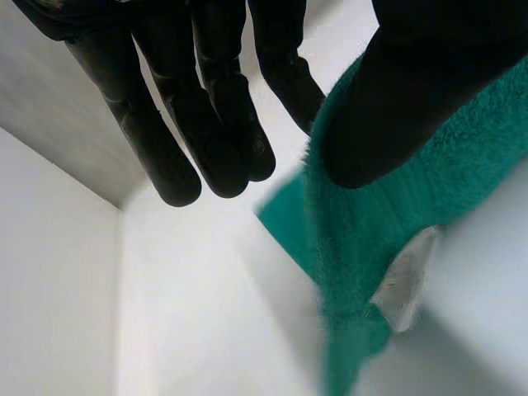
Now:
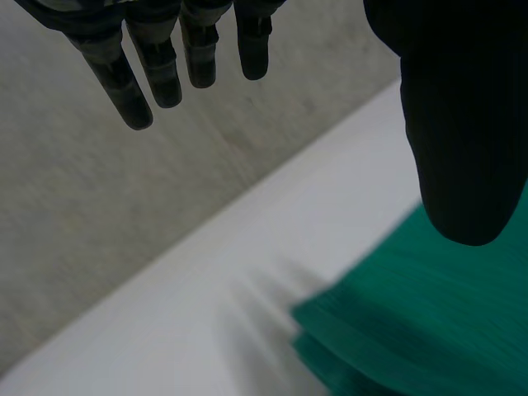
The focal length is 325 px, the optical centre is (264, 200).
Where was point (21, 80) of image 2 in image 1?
out of view
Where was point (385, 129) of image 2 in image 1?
out of view
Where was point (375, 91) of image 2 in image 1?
out of view
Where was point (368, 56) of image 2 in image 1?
out of view
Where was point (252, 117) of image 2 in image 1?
out of view
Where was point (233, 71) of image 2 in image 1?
out of view
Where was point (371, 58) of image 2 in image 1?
out of view
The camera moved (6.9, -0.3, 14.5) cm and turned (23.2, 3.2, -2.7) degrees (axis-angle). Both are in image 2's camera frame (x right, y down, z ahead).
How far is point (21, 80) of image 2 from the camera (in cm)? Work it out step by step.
Same point in image 1: out of view, so can't triangulate
Depth by eye ≈ 51.3 cm
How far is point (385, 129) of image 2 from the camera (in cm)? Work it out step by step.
Same point in image 1: out of view, so can't triangulate
Depth by eye ≈ 51.8 cm
